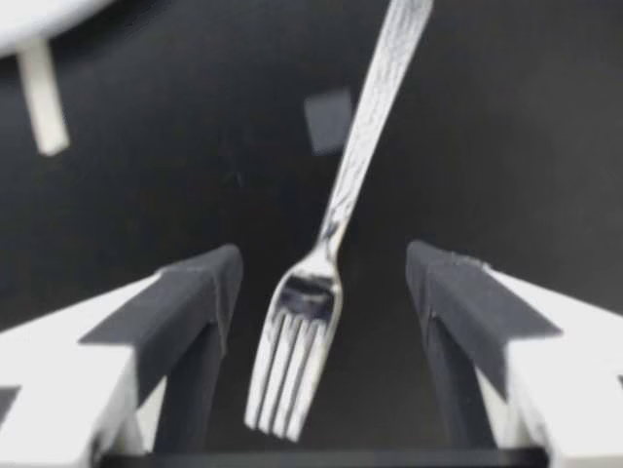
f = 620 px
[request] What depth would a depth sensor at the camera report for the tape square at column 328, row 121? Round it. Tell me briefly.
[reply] 25 cm, roughly.
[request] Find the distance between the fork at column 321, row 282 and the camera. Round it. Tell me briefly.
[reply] I'd estimate 25 cm.
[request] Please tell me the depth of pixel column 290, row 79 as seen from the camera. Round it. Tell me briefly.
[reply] That's 25 cm.
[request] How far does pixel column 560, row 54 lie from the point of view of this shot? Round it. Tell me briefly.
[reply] Pixel column 560, row 54 sits about 26 cm away.
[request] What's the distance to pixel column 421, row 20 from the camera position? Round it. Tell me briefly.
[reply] It's roughly 25 cm from the lens.
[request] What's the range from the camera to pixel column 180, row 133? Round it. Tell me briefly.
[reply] Roughly 24 cm.
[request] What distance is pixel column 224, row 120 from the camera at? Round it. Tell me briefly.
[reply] It's roughly 24 cm from the lens.
